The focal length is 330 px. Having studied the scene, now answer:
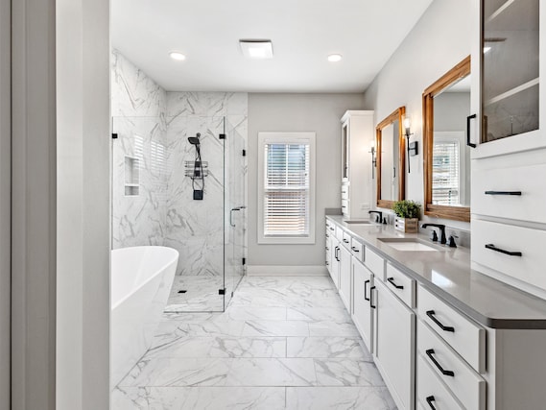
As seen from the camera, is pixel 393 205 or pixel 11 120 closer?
pixel 11 120

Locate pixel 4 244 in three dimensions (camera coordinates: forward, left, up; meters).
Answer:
(0.68, 0.54, -0.08)

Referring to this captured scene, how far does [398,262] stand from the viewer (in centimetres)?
165

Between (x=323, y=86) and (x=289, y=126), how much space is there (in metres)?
0.76

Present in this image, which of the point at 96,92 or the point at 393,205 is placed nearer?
the point at 96,92

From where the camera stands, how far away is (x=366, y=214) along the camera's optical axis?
4.36 m

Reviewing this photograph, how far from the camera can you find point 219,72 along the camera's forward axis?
420 cm

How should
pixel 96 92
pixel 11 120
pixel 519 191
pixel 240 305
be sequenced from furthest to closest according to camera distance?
pixel 240 305, pixel 519 191, pixel 96 92, pixel 11 120

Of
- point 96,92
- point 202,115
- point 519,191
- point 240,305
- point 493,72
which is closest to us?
point 96,92

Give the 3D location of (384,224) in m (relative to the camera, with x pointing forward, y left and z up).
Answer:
(3.68, -1.25, -0.21)

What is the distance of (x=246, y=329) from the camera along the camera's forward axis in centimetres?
309

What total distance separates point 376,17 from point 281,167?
2.56 metres

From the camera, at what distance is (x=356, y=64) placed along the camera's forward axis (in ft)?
12.8

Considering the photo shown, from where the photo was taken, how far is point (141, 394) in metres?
2.13

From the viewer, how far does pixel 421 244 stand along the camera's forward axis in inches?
95.8

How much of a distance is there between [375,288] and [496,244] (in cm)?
97

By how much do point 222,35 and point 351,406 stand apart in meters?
3.24

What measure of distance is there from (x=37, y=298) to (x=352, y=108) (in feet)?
16.2

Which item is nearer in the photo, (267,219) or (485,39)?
(485,39)

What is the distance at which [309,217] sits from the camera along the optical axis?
507 cm

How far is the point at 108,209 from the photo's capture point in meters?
0.95

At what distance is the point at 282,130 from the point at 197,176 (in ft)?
5.78

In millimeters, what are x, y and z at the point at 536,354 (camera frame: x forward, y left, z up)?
(926, -753, -427)
